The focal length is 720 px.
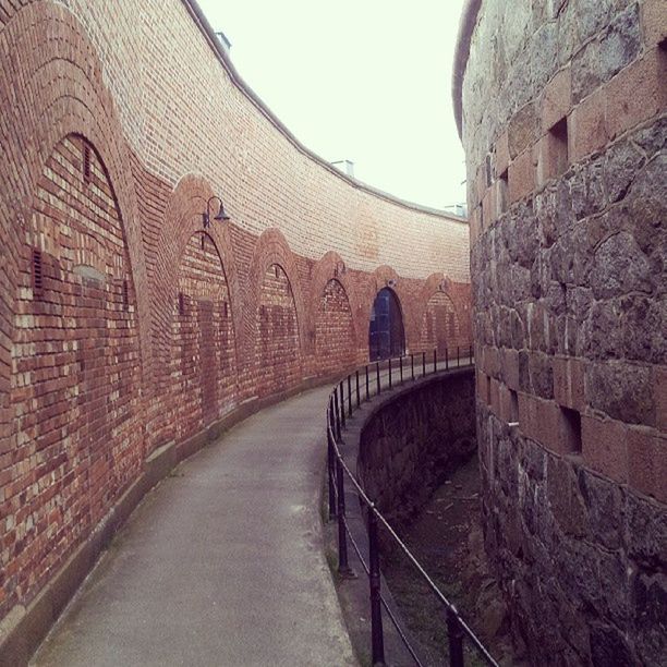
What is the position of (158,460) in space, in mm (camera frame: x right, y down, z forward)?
(-1904, 1382, 7840)

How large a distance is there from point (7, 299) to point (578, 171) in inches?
134

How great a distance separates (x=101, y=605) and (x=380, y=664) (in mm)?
2012

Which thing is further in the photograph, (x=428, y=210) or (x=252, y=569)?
(x=428, y=210)

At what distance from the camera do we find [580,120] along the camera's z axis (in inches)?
169

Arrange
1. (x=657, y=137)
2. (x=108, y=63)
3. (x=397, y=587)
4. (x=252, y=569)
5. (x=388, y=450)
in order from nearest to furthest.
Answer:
(x=657, y=137), (x=252, y=569), (x=108, y=63), (x=397, y=587), (x=388, y=450)

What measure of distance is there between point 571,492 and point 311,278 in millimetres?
12752

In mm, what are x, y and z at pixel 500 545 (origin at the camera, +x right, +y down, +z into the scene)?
(1595, 2021, 6867)

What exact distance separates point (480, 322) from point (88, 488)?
4434mm

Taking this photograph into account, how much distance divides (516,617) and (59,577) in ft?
12.4

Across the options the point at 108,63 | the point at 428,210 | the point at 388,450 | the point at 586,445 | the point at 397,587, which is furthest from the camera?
the point at 428,210

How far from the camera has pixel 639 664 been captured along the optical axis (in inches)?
154

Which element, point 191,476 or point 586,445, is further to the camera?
point 191,476

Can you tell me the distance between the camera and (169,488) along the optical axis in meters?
7.64

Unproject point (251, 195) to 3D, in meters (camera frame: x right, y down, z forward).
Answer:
(-1.49, -2.50, 13.09)

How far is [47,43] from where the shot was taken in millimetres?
4633

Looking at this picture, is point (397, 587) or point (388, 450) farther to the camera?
point (388, 450)

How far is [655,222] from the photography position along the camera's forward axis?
3.62 m

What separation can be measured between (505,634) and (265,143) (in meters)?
10.4

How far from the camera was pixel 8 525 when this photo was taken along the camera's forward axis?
3803 millimetres

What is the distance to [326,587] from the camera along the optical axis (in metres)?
4.92

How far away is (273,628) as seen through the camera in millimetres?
4348

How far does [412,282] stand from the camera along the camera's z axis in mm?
24375
